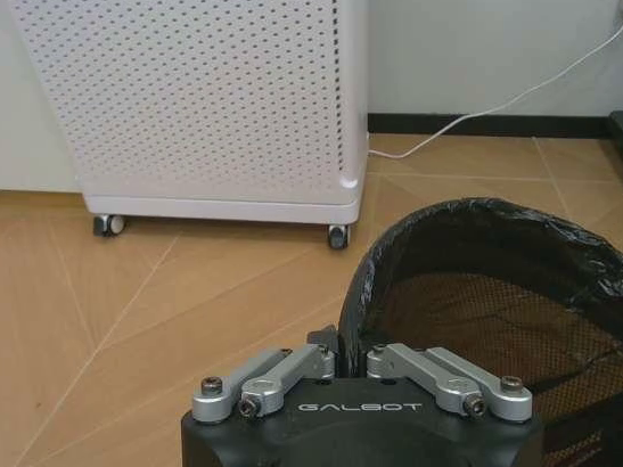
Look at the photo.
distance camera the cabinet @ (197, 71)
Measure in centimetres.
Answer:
The depth is 71.3 centimetres.
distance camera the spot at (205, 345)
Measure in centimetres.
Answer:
The depth is 70.7 centimetres.
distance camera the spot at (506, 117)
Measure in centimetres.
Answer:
The depth is 119.2 centimetres.
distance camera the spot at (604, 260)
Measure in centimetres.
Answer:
The depth is 26.1 centimetres.
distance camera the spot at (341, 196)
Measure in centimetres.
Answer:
The depth is 80.5 centimetres.
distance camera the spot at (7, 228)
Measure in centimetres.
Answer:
The depth is 101.6 centimetres.
